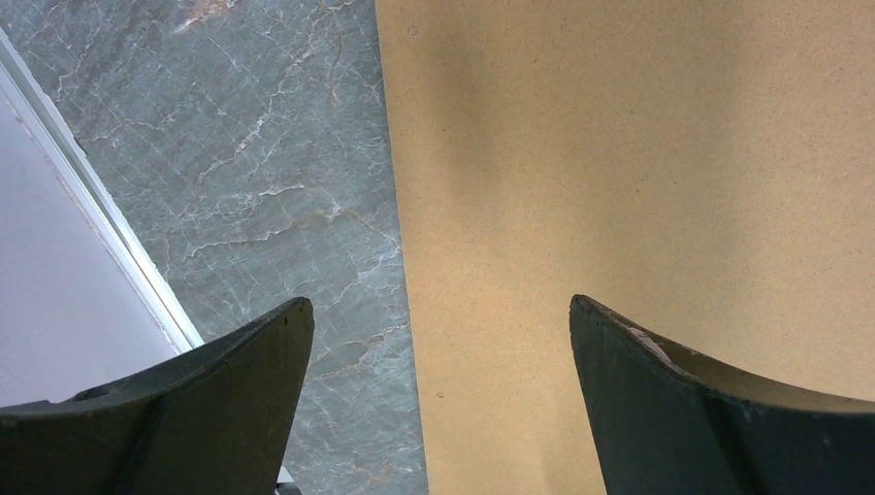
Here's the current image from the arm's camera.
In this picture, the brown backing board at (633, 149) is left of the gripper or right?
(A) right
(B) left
(A) right
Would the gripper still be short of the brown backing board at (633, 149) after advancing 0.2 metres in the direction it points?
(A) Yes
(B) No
(B) No
